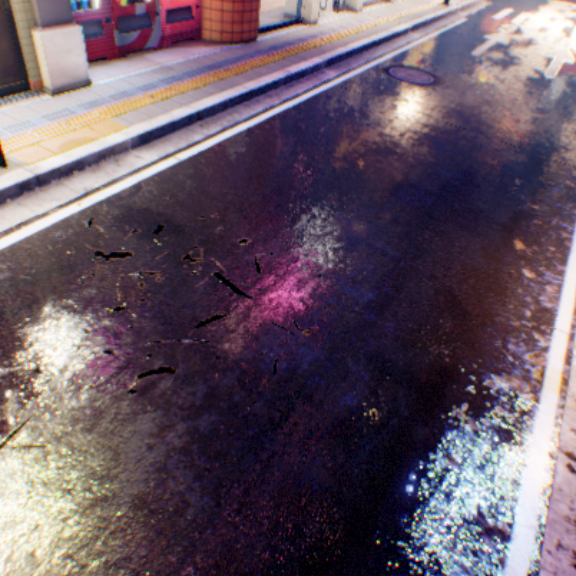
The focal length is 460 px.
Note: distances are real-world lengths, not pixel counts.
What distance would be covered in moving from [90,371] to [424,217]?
14.4 ft

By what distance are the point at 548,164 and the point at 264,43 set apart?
21.4 feet

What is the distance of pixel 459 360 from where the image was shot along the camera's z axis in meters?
4.22

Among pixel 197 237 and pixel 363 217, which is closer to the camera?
pixel 197 237

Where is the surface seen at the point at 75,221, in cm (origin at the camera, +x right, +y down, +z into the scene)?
(-230, -73, 506)

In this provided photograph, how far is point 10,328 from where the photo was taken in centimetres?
391

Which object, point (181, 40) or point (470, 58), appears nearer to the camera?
point (181, 40)

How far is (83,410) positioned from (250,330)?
4.83 feet

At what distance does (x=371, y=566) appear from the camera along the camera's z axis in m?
2.88

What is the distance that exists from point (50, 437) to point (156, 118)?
4937mm

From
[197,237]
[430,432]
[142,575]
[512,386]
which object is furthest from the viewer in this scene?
[197,237]

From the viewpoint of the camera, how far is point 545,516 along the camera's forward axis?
322cm

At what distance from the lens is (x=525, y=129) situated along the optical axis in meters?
8.91

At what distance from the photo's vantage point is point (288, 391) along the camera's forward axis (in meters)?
3.76

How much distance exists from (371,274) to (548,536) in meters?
2.78

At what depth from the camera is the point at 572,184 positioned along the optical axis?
288 inches

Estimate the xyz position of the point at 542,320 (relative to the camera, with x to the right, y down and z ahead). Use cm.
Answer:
(270, 34, 477)

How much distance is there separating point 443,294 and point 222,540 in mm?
3250

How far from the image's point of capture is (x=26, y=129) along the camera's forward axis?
5.99 meters

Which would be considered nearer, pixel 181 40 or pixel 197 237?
pixel 197 237

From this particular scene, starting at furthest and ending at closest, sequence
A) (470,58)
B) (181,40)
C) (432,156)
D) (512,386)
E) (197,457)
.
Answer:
(470,58), (181,40), (432,156), (512,386), (197,457)

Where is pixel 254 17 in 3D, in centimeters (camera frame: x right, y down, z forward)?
(-71, -582, 979)

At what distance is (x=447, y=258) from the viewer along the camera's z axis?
5381mm
